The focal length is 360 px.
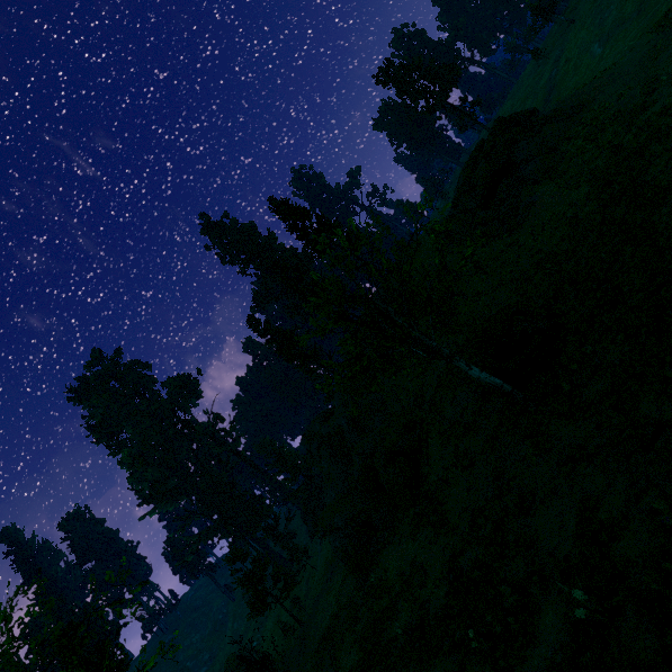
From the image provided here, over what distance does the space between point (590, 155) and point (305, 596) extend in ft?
214

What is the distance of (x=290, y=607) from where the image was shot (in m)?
57.1

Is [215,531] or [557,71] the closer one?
[557,71]

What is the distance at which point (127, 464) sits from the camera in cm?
7348

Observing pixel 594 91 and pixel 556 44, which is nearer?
pixel 594 91

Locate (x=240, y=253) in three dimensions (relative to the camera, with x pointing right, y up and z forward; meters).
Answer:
(-18.07, 15.23, 66.95)

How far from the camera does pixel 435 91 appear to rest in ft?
174

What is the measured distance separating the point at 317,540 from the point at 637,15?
257 ft

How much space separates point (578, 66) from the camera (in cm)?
4336

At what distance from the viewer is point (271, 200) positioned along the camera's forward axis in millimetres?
41129

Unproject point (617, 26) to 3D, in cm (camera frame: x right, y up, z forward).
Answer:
(2840, 3136, 3704)

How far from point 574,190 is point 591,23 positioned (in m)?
39.2

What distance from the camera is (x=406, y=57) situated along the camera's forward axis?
2078 inches

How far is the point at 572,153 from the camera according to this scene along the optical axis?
23.0 m

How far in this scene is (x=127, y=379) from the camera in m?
75.7

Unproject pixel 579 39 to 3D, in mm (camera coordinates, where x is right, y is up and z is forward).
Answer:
(29824, 36477, 44993)

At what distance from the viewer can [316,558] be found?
5857 centimetres

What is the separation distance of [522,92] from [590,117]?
50577mm

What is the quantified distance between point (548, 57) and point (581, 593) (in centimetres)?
7388

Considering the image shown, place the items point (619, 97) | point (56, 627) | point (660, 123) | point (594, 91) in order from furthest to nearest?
point (594, 91) → point (619, 97) → point (660, 123) → point (56, 627)

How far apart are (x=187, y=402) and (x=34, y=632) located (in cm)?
6372

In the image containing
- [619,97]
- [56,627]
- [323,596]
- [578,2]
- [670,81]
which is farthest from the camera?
[578,2]

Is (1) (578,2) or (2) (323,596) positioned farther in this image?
(1) (578,2)
